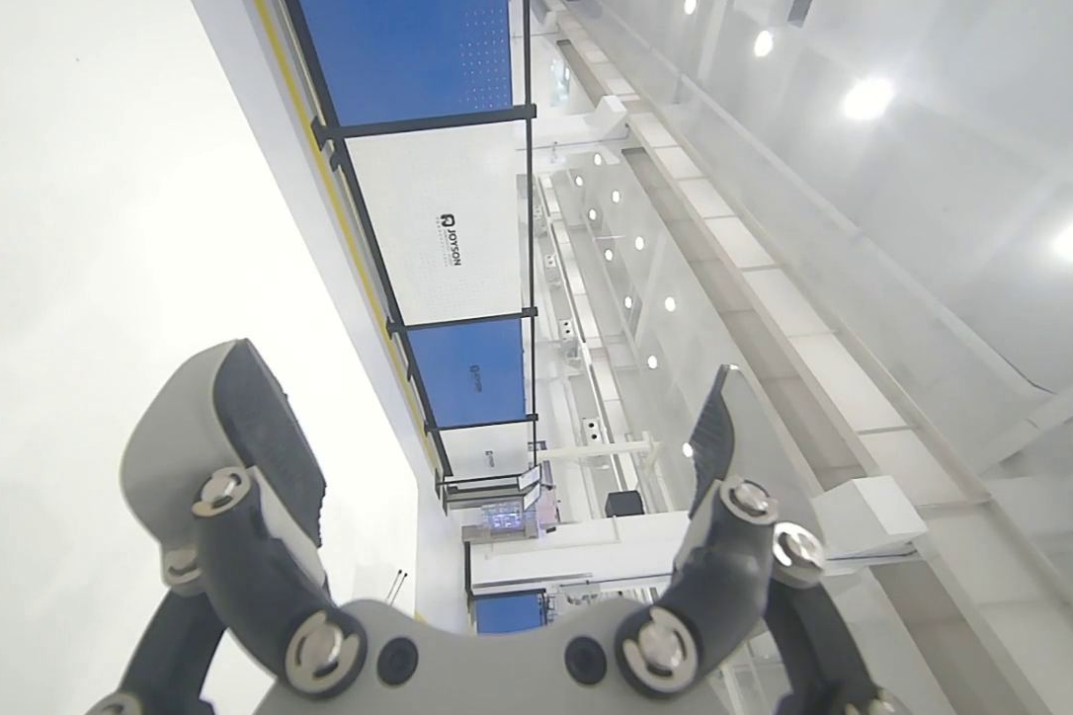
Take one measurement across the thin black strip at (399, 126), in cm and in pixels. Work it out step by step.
Physical size ≈ 105.1 cm
Endpoints: (324, 135), (536, 111)
Apparent size = √((536 − 324)² + (135 − 111)²) = 213 px
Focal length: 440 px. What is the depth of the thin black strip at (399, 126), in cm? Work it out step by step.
Distance = focal length × physical size / apparent size = 440 × 105.1 / 213 = 217.1 cm
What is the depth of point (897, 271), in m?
2.911
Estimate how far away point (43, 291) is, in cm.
21.1
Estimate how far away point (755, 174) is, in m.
3.939
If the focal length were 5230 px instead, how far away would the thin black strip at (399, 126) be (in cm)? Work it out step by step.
Distance = focal length × physical size / apparent size = 5230 × 105.1 / 213 = 2580.6 cm
